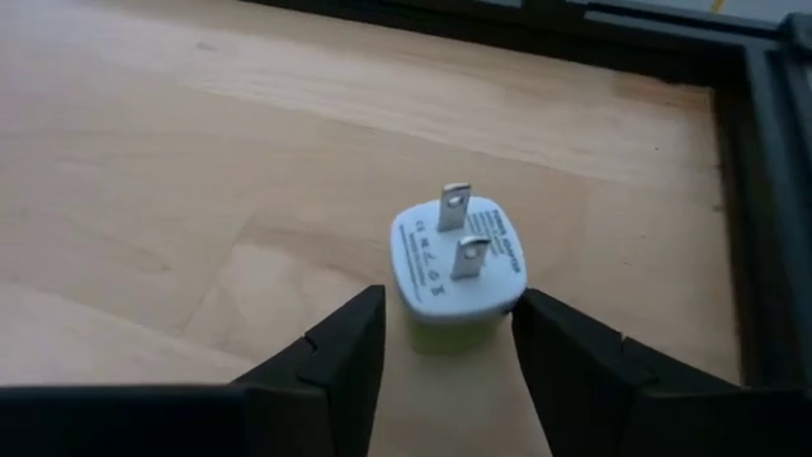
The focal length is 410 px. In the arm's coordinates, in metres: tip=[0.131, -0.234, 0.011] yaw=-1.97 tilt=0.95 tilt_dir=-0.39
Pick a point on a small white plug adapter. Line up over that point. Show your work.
Small white plug adapter: pixel (454, 269)
Spot straight below the gripper: (448, 299)
Gap right in the picture ~ -0.001 m
Gap up in the picture ~ -0.006 m (measured in the arm's xy plane; from this camera angle, the point appears above the landing spot)
Picture right, in the arm's axes = (cos(yaw), sin(yaw)) = (cos(-1.97), sin(-1.97)) = (-0.389, -0.921)
Picture up, in the arm's axes = (-sin(yaw), cos(yaw)) = (0.921, -0.389)
Move = gap right * picture right + gap up * picture up = -0.001 * (-0.389, -0.921) + (-0.006) * (0.921, -0.389) = (-0.005, 0.003) m
New position = tip + move = (0.131, -0.234) + (-0.005, 0.003) = (0.126, -0.231) m
Distance to move = sqrt((-0.005)**2 + 0.003**2) = 0.006 m
Lined up already (within 0.02 m)? 0.006 < 0.02, so yes
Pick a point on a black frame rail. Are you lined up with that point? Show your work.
Black frame rail: pixel (761, 191)
Spot straight below the gripper: (448, 299)
Gap right in the picture ~ 0.099 m
Gap up in the picture ~ 0.034 m
Picture right, in the arm's axes = (cos(yaw), sin(yaw)) = (cos(-1.97), sin(-1.97)) = (-0.389, -0.921)
Picture up, in the arm's axes = (-sin(yaw), cos(yaw)) = (0.921, -0.389)
Move = gap right * picture right + gap up * picture up = 0.099 * (-0.389, -0.921) + 0.034 * (0.921, -0.389) = (-0.007, -0.104) m
New position = tip + move = (0.131, -0.234) + (-0.007, -0.104) = (0.124, -0.338) m
Distance to move = sqrt((-0.007)**2 + (-0.104)**2) = 0.104 m
Lined up (within 0.02 m)? 0.104 >= 0.02, so no
